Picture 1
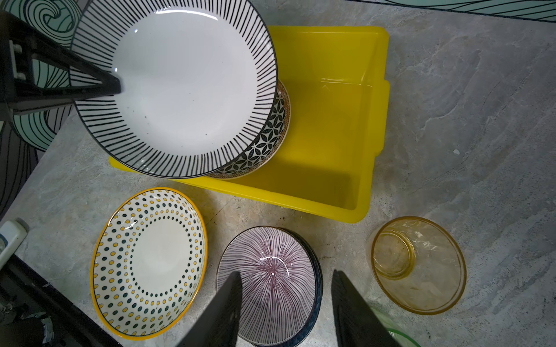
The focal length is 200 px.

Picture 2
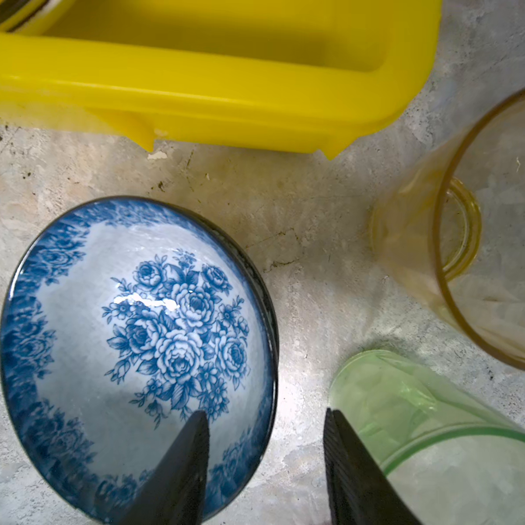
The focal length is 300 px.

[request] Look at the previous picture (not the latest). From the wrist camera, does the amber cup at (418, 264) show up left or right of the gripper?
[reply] right
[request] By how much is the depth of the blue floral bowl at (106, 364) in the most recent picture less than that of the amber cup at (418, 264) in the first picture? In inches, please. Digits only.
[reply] 4.3
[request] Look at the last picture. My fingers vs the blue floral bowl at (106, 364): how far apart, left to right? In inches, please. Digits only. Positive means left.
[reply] +3.1
